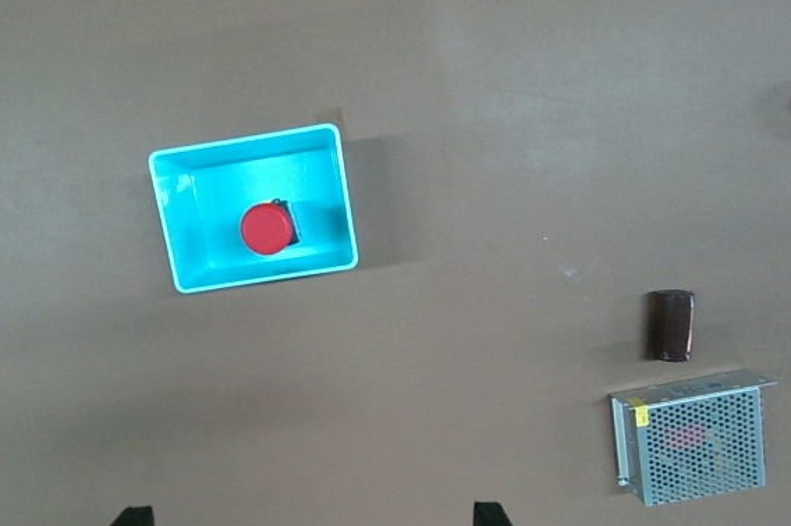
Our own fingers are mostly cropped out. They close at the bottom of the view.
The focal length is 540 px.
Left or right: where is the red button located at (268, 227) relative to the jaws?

left

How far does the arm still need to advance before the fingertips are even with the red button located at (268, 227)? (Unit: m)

That'd be 0.246 m.

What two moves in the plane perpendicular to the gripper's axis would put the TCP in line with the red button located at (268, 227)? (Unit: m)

Move the gripper 0.052 m left and 0.105 m up.

